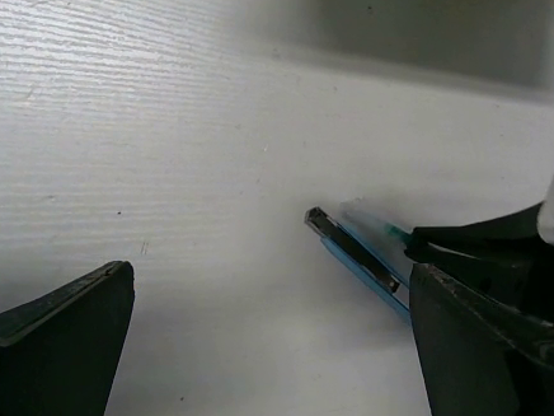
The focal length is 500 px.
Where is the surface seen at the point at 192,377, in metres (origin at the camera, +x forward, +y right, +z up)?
(0.264, -0.045, -0.090)

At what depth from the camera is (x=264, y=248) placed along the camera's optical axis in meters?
0.277

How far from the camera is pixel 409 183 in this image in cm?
32.3

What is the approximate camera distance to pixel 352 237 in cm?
30.0

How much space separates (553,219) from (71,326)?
0.150 m

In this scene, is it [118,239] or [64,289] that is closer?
[64,289]

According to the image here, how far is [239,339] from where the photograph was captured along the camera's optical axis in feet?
0.902

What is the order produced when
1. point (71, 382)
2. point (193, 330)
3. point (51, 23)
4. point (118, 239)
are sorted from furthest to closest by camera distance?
point (193, 330), point (118, 239), point (51, 23), point (71, 382)

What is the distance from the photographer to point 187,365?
0.859 ft

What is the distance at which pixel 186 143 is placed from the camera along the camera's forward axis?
24.9 centimetres

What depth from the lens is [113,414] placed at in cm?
24.6

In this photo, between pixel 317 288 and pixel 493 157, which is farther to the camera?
pixel 493 157

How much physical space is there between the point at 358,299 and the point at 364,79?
0.135 meters

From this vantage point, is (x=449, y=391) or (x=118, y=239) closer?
(x=449, y=391)

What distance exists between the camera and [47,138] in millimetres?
220

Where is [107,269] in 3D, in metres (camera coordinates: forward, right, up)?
(0.135, -0.046, -0.016)

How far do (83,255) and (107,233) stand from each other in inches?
0.57

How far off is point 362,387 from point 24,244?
220 millimetres

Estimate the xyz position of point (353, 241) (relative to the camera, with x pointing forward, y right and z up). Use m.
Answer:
(0.300, 0.046, -0.020)

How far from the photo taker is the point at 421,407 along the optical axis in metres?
0.352

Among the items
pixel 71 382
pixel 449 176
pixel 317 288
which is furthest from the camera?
pixel 449 176

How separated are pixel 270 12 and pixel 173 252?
135mm

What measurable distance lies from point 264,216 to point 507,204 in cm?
20.5
